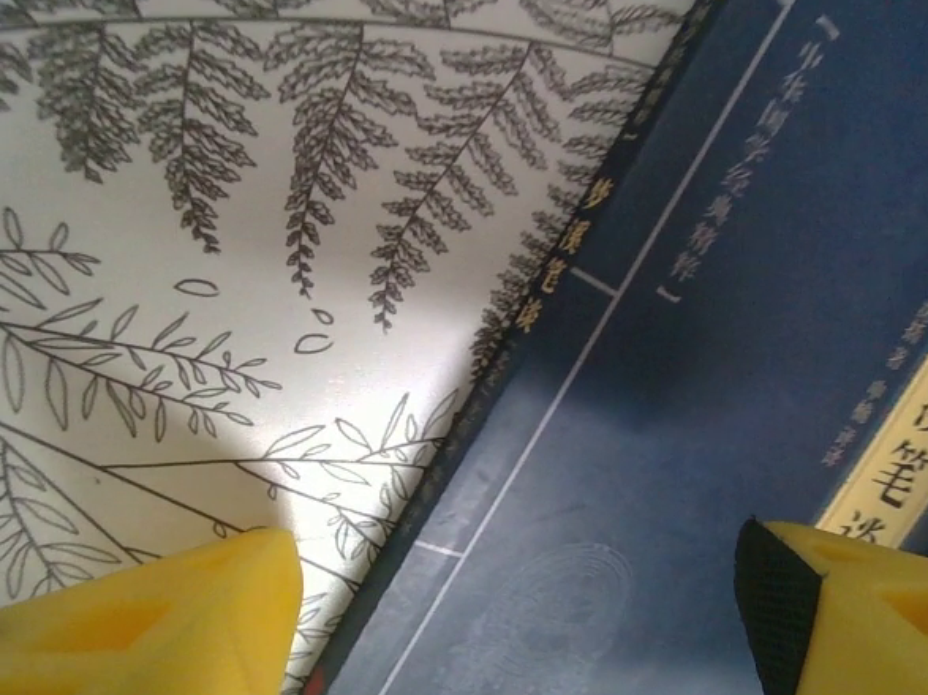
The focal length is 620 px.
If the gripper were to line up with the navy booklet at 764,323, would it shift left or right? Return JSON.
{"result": "right"}

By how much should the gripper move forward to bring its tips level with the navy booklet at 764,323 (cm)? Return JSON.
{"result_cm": 2.9}

